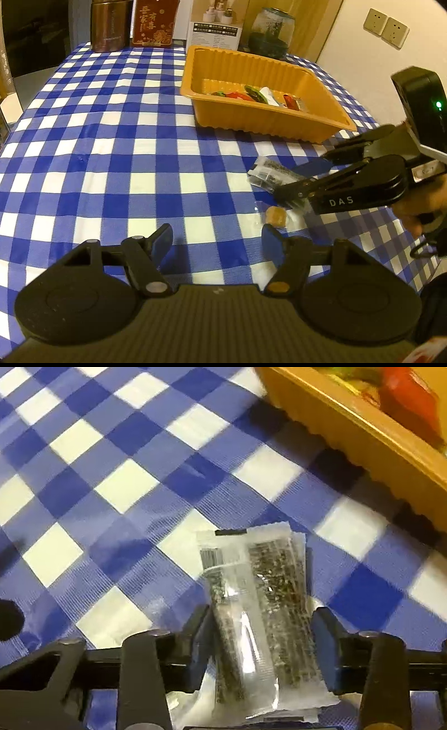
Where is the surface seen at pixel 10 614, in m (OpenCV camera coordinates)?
(-0.082, 0.026, 0.139)

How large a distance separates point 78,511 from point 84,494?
0.01 metres

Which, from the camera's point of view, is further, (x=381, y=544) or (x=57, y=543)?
(x=57, y=543)

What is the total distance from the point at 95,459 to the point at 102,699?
0.451 feet

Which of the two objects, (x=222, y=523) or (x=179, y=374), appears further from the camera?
(x=179, y=374)

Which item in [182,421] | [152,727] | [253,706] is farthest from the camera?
[182,421]

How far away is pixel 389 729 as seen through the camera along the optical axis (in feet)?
0.19

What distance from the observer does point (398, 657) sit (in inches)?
3.14

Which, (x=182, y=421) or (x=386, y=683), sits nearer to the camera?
(x=386, y=683)

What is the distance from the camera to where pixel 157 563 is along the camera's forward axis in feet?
0.65

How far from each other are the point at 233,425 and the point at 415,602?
0.14 meters

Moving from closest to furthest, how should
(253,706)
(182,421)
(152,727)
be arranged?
(152,727)
(253,706)
(182,421)

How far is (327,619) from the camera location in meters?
0.12

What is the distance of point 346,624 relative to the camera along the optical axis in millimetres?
172

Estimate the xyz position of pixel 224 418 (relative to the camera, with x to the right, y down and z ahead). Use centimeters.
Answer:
(0.0, -7.8, 23.6)

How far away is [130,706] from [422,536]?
0.17m

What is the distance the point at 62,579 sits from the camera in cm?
19.8

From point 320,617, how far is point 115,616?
0.11 m

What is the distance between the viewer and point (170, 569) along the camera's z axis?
0.20 meters

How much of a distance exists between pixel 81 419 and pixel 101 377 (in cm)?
4.1

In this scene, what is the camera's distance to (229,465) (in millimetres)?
220

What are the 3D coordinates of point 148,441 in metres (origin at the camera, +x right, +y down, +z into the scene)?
(-0.046, -0.063, 0.234)

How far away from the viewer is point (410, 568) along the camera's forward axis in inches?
7.05
